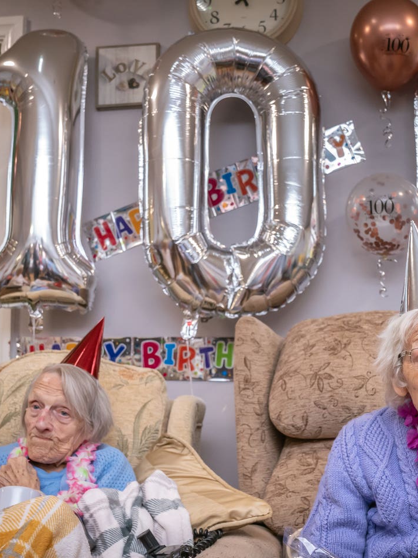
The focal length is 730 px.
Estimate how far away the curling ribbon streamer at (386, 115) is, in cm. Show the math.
Endpoints: (385, 90), (387, 147)
Physical size ≈ 21.7 cm
Apparent size = √((387 − 385)² + (147 − 90)²) = 57 px
Depth = focal length × physical size ÷ apparent size = 730 × 21.7 ÷ 57 = 277.9 cm
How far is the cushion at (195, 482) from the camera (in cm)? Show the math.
Endpoints: (157, 441), (265, 521)
Physical size ≈ 33.4 cm
Apparent size = √((265 − 157)² + (521 − 441)²) = 134 px
Depth = focal length × physical size ÷ apparent size = 730 × 33.4 ÷ 134 = 182.0 cm
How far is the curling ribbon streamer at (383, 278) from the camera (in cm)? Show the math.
Endpoints: (394, 258), (382, 297)
Physical size ≈ 15.3 cm
Apparent size = √((394 − 382)² + (297 − 258)²) = 41 px
Depth = focal length × physical size ÷ apparent size = 730 × 15.3 ÷ 41 = 272.4 cm
